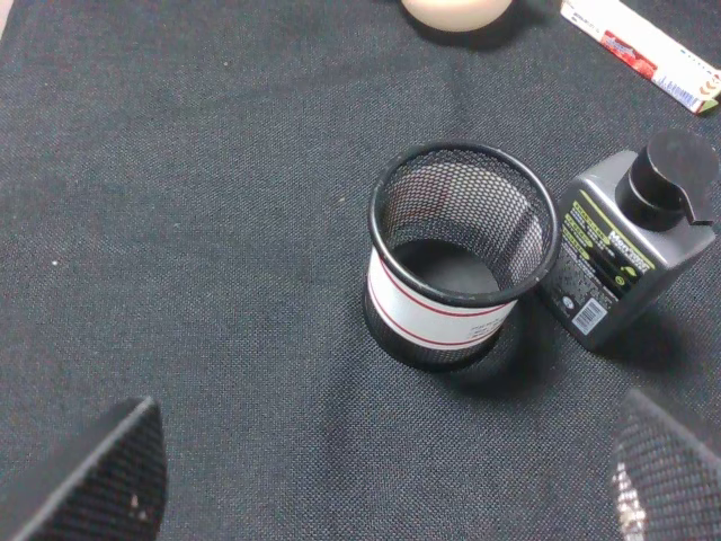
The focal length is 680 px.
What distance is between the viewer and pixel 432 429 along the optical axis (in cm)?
33.9

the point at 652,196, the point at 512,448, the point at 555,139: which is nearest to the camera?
the point at 652,196

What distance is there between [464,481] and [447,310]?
3.77 inches

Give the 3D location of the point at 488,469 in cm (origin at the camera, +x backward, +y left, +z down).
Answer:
(-33.2, -5.9, 9.4)

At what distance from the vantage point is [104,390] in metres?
0.341

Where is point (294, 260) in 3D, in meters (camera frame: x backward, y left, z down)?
(-0.383, 0.041, -0.008)

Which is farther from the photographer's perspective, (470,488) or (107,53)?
(107,53)

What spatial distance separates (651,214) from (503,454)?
0.134 metres

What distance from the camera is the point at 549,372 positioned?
358mm

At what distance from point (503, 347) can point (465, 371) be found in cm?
2.5

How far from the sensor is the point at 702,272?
0.394 m

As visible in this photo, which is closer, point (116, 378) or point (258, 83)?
point (116, 378)

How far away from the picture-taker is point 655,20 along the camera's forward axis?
494 mm

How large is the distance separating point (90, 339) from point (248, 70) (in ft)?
0.662

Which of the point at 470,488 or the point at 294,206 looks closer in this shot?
the point at 470,488

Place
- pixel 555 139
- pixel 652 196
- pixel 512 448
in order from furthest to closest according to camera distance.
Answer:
1. pixel 555 139
2. pixel 512 448
3. pixel 652 196

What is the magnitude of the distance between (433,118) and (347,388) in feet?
0.622

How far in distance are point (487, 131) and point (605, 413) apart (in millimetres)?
189

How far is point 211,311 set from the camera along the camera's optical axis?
364mm

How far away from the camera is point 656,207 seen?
10.93 inches

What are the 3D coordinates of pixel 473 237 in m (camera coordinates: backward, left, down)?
(-0.355, -0.056, -0.019)

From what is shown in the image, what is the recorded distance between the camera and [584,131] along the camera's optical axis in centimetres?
44.1

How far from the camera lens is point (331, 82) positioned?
17.62 inches
